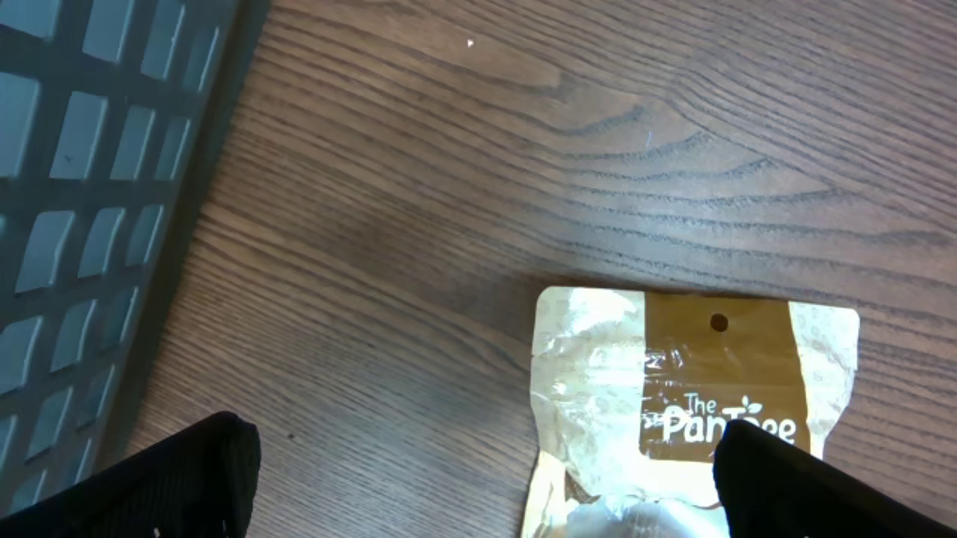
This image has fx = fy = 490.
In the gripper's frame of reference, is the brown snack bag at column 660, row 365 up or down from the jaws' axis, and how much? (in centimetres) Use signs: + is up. -4.4
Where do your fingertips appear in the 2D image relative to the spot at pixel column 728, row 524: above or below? above
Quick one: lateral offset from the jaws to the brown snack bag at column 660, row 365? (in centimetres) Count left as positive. -7.1
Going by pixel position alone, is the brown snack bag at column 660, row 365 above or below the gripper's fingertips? above
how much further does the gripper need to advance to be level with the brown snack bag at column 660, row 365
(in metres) 0.082
